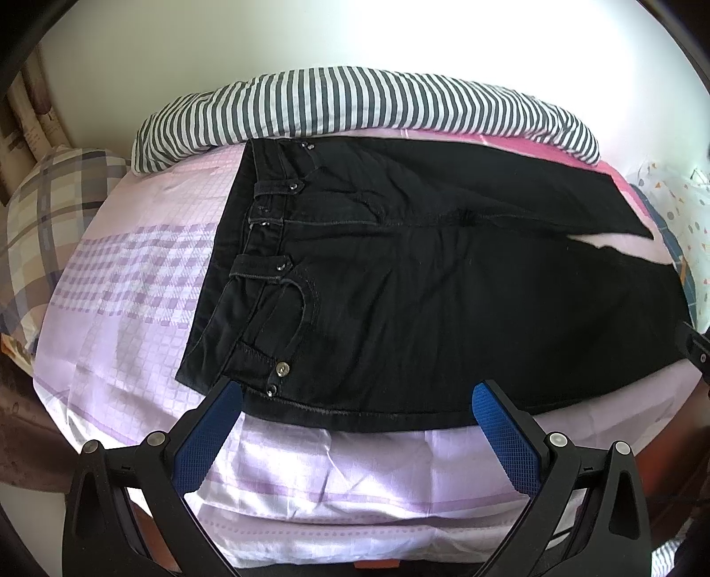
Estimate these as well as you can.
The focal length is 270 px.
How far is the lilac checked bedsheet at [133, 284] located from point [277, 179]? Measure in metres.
0.217
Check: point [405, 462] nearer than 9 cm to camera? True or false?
false
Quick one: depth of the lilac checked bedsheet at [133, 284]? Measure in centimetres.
24.4
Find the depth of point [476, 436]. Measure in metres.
0.171
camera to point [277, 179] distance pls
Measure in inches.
11.7
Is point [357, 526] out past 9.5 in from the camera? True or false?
false
